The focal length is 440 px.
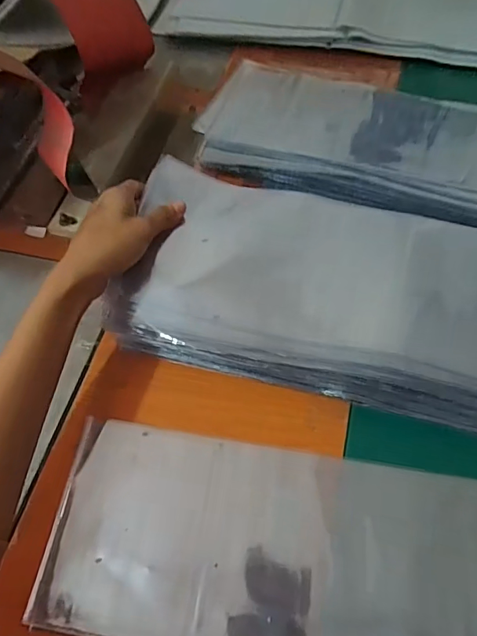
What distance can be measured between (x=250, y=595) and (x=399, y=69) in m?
0.610

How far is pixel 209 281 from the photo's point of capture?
14.05 inches

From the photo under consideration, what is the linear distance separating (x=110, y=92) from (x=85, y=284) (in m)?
0.286

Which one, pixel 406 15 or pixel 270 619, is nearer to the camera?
pixel 270 619

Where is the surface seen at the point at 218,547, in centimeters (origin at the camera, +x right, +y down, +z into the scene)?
(-1.4, 16.3, 30.2)

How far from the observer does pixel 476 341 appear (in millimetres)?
325

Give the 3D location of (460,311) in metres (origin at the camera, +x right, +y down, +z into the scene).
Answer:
(0.168, -0.004, 0.335)

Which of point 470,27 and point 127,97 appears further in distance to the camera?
point 470,27

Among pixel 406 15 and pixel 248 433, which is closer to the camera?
pixel 248 433

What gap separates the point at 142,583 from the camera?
293mm

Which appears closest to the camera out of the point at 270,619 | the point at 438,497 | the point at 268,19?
the point at 270,619

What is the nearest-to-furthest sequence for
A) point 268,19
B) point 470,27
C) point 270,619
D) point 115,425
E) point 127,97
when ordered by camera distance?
point 270,619, point 115,425, point 127,97, point 470,27, point 268,19

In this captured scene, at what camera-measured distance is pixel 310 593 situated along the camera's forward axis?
0.288m

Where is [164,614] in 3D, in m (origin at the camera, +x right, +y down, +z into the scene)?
(-0.049, 0.197, 0.281)

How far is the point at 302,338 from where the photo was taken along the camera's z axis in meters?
0.337

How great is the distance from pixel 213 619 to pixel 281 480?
10.1 centimetres

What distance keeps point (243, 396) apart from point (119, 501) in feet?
0.415

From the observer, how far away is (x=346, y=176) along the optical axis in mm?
457

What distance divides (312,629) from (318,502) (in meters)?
0.079

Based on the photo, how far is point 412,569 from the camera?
0.290 meters

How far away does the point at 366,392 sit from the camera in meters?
0.341

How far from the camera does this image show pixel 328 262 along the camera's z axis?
1.206 ft

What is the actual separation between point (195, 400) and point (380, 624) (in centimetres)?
20.4
